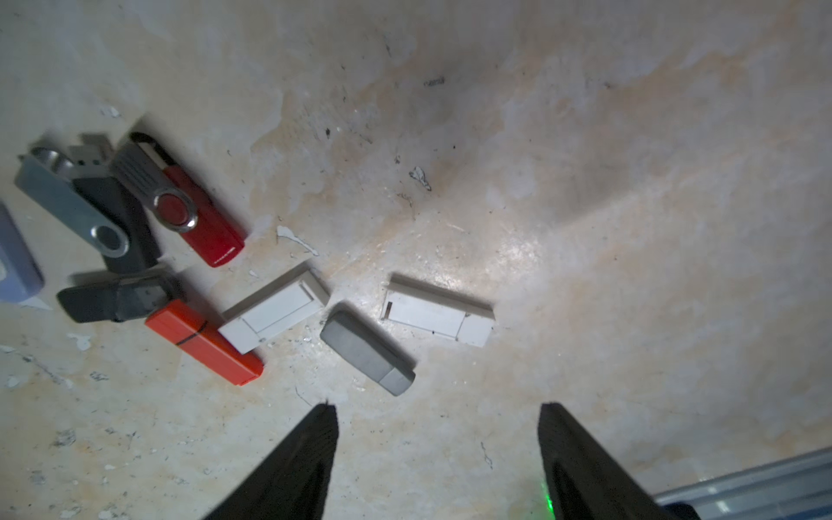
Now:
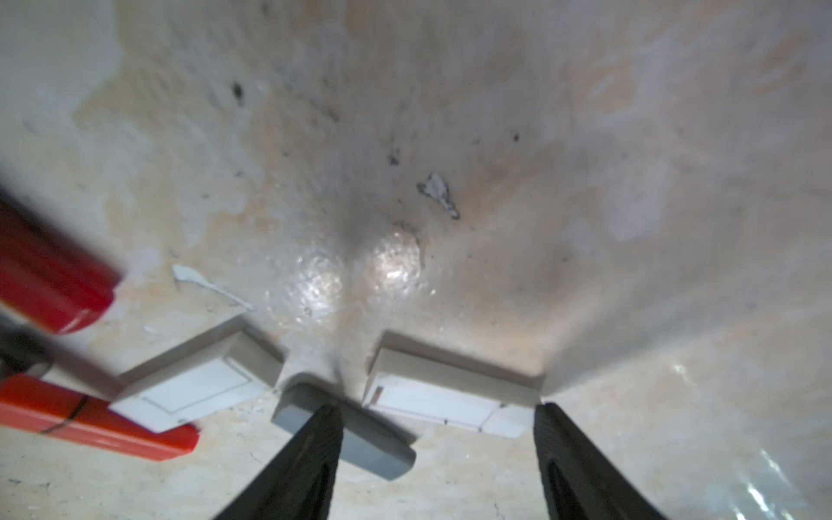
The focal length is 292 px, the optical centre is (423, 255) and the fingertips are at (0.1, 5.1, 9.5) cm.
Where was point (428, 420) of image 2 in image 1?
[421, 331]
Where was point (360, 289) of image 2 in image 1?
[379, 237]
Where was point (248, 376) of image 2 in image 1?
[311, 296]
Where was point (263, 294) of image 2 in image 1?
[324, 243]
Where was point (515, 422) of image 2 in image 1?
[477, 330]
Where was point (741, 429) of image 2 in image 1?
[642, 345]
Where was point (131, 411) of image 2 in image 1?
[231, 333]
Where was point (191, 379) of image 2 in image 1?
[275, 302]
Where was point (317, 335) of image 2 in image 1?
[352, 272]
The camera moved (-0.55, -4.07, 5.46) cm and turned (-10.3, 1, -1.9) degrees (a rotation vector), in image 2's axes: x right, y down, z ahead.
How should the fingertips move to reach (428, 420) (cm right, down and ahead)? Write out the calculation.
In image 1: (421, 331)
Lens distortion: small
Corrected for the turn = (421, 331) rotated by (10.3, -1, 1.9) degrees = (414, 277)
Parallax in y = 277 - 420 = -143 px
Pixels from centre = 277 - 255 = 22 px
Depth = (focal length × move down - pixels from centre × move ahead) / parallax = (292 × (-4.07) - 22 × 5.46) / (-143) = (-1188.44 - 120.12) / (-143) = -1308.56 / (-143) = 9.2 cm
Right of the camera ≈ 0.1 cm
Down from the camera ≈ 4.8 cm
Offset = (right, down, depth) - fingertips = (0.1, 4.8, 9.2) - (0.1, 5.1, 9.5) = (0.0, -0.3, -0.3) cm
Between the fingers? yes
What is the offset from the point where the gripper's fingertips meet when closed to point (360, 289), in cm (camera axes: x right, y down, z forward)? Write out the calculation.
In image 1: (379, 237)
Lens distortion: small
Corrected for the turn = (379, 237) rotated by (10.3, -1, 1.9) degrees = (374, 181)
Parallax in y = 181 - 289 = -108 px
Pixels from centre = 181 - 255 = -74 px
Depth = (focal length × move down - pixels from centre × move ahead) / parallax = (292 × (-4.07) - (-74) × 5.46) / (-108) = (-1188.44 - (-404.04)) / (-108) = -784.4 / (-108) = 7.3 cm
Right of the camera = (x - centre x) × depth / focal length = (360 - 423) × 7.3 / 292 = -1.6 cm
Down from the camera = (y - centre y) × depth / focal length = (289 - 255) × 7.3 / 292 = 0.8 cm
Offset = (right, down, depth) - fingertips = (-1.6, 0.8, 7.3) - (0.1, 5.1, 9.5) = (-1.7, -4.3, -2.2) cm
Between the fingers? no
